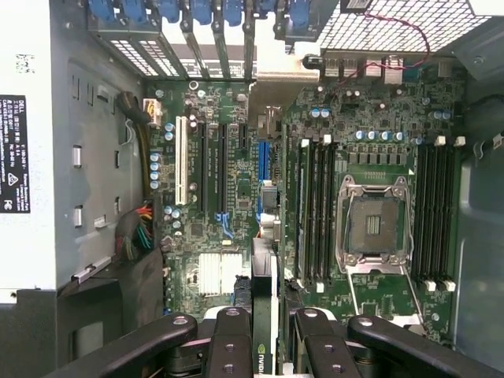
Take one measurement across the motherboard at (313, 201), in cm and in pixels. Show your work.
Physical size ~ 30.8 cm
Endpoints: (154, 199), (455, 203)
Size in the image = sqrt((455 - 154)**2 + (203 - 199)**2) = 301 px
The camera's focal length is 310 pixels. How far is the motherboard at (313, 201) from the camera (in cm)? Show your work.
Depth = focal length * physical size / size in the image = 310 * 30.8 / 301 = 31.7 cm
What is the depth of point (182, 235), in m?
0.319
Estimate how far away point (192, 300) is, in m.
0.324
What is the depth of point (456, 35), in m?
0.240
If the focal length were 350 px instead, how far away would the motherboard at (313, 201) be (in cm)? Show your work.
Depth = focal length * physical size / size in the image = 350 * 30.8 / 301 = 35.8 cm
